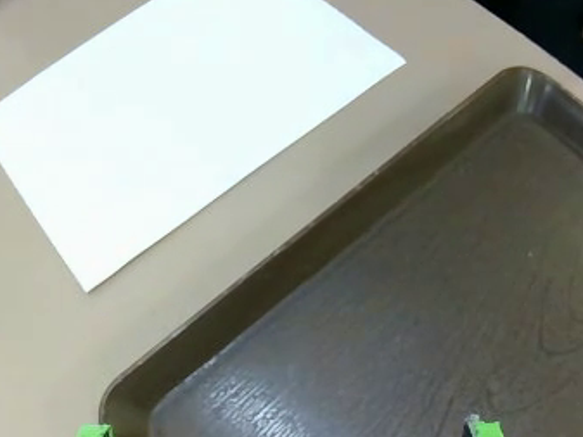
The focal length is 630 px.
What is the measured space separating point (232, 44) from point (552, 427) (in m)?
0.382

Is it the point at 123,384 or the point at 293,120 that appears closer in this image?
the point at 123,384

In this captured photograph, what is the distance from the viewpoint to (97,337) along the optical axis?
411 millimetres

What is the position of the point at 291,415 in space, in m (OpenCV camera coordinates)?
(0.000, 0.117, 0.363)

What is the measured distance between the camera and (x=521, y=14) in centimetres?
68.6

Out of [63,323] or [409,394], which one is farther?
[63,323]

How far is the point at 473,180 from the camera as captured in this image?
0.414 meters

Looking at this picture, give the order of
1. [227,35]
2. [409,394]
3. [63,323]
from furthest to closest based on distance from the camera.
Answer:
[227,35], [63,323], [409,394]

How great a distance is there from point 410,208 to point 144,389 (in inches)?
8.22

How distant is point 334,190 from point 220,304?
113 millimetres

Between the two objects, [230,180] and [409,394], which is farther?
[230,180]

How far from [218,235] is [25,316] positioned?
0.156m

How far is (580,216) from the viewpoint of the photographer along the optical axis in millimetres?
390

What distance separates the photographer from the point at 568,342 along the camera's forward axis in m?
0.351

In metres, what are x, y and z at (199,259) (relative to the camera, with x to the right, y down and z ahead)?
(-0.062, 0.028, 0.424)

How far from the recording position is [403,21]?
1.626ft

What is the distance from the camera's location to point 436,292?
38.2 cm

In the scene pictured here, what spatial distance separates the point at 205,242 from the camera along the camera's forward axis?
43.0 cm

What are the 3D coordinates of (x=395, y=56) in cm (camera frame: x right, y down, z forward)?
(8.1, -12.7, 47.9)

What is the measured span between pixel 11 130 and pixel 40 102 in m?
0.036

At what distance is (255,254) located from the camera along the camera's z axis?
0.418m

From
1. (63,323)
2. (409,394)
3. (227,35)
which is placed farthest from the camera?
(227,35)

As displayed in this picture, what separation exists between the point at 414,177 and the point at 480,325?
10.8cm
